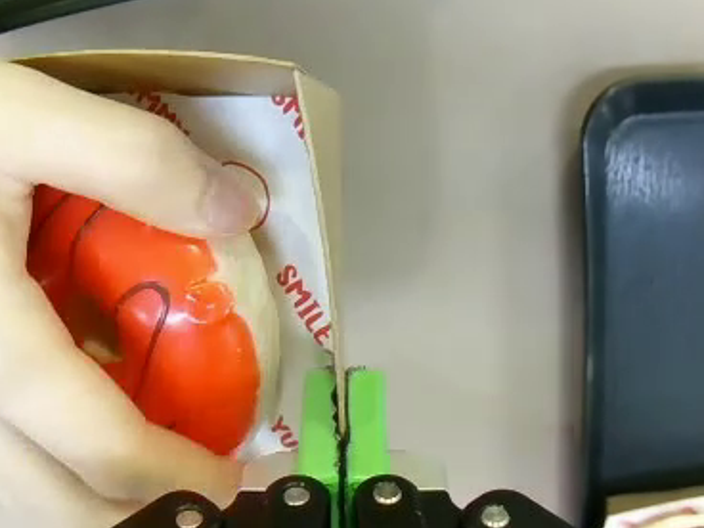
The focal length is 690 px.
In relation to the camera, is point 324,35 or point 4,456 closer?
point 4,456

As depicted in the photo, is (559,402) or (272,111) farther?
(559,402)

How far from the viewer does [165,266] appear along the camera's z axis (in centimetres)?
16.6

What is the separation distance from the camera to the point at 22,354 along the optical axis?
0.146m

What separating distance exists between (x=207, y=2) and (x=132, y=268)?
0.215m

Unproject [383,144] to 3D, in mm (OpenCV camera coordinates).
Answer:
(16, -60, 346)

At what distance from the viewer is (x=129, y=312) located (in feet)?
0.555

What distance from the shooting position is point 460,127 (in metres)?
0.341

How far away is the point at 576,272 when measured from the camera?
1.168ft

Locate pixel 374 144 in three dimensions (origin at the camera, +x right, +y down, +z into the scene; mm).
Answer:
(11, -60, 347)

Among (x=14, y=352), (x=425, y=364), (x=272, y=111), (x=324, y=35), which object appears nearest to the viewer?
(x=14, y=352)

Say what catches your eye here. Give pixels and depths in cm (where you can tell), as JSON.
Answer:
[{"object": "paper-lined cardboard box", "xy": [305, 127]}, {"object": "glossy red donut", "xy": [154, 331], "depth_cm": 16.8}]

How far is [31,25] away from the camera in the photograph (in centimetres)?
31.9

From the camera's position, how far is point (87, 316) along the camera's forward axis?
174 mm

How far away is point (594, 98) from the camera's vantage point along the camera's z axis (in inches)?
13.05

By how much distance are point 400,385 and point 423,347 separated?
0.086 feet

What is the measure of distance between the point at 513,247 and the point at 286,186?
0.210 meters

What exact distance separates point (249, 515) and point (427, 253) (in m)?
0.262
